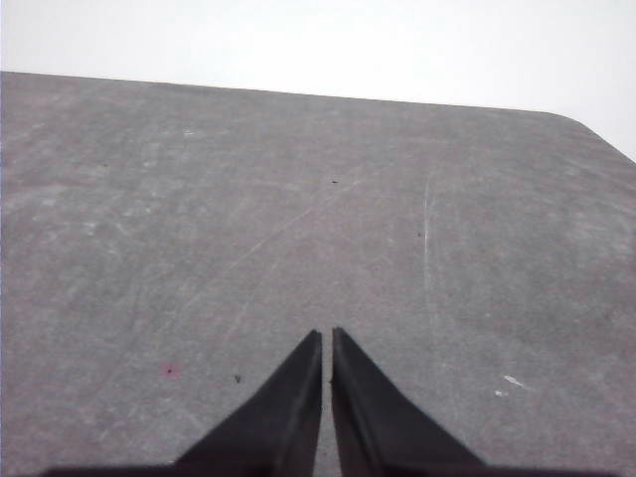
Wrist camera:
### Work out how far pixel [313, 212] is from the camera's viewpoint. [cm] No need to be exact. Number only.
40

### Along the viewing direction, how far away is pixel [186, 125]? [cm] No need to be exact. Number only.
55

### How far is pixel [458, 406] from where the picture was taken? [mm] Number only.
245

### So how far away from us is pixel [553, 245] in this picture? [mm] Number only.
388

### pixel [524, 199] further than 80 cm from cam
nope

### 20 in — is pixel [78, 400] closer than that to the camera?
yep

